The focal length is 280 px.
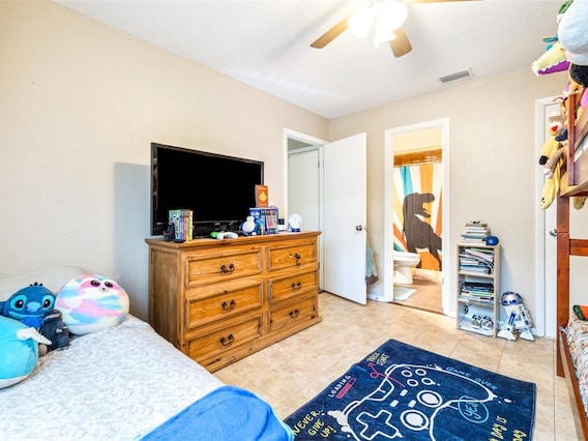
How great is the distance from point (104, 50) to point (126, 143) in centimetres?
64

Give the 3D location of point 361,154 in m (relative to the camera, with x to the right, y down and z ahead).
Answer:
(0.82, -0.78, 3.26)

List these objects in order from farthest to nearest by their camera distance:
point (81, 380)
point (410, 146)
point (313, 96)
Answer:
point (410, 146)
point (313, 96)
point (81, 380)

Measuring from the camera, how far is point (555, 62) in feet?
3.55

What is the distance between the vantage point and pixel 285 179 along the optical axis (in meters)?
3.25

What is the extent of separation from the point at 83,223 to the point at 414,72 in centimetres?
301

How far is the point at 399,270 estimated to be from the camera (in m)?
4.44

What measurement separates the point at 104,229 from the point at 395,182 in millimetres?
4586

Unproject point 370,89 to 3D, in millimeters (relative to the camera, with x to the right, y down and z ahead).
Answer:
(840, -1431, 2982)

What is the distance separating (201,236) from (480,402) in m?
2.11

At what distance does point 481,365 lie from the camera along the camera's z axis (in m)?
1.95

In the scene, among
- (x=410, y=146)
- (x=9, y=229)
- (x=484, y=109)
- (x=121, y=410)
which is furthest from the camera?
(x=410, y=146)

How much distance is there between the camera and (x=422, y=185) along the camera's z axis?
4782mm

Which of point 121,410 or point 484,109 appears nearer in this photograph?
point 121,410

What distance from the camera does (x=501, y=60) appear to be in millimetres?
2346

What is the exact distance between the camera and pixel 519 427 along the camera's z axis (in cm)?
137

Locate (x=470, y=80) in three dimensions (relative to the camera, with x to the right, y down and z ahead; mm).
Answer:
(1795, -1421, 2715)

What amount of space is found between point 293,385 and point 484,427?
1.07 meters

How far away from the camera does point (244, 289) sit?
215 cm

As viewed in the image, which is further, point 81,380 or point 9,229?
point 9,229

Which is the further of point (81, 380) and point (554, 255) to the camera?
point (554, 255)

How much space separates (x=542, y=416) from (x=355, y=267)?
2055 mm

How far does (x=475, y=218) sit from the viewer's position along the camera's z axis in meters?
2.78
